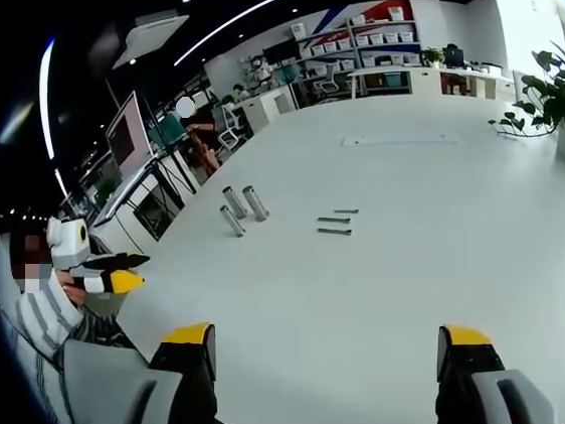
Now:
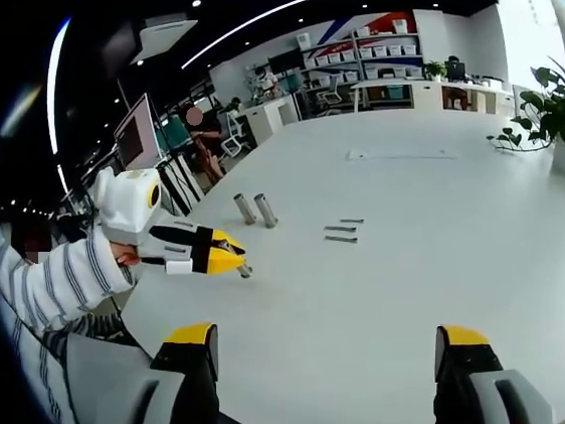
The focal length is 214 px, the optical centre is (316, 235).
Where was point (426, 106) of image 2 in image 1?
[425, 92]
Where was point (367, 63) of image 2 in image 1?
[364, 51]
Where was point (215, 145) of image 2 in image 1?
[212, 138]
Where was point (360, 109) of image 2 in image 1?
[357, 96]
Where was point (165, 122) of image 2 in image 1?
[161, 118]
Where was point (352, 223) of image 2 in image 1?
[346, 213]
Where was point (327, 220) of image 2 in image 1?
[320, 211]
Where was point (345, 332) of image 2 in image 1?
[338, 332]
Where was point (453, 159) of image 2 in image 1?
[453, 145]
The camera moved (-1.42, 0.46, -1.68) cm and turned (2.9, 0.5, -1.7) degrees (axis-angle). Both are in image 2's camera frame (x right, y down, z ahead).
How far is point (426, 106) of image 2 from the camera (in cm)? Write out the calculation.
In image 1: (425, 92)
Lens distortion: too large to triangulate
Estimated depth ~ 206.6 cm
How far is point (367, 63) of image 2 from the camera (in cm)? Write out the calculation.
In image 1: (364, 51)
Lens distortion: too large to triangulate
Estimated depth ~ 353.1 cm
